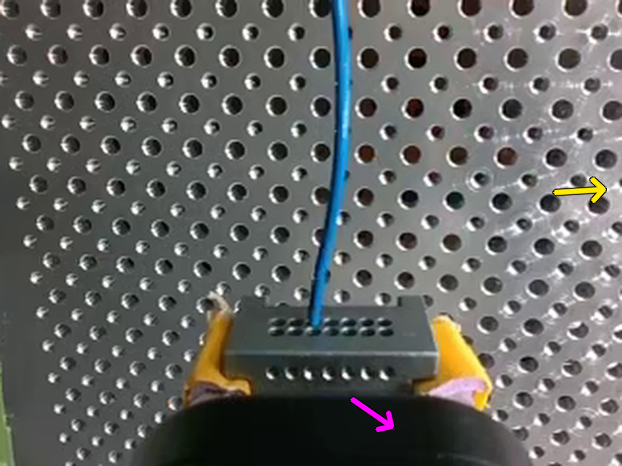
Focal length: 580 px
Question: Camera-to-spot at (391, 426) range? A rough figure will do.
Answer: Maybe 0.07 m.

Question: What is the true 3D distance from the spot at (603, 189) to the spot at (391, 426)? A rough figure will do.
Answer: ~0.21 m

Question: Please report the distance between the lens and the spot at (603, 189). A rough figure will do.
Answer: Depth: 0.25 m.

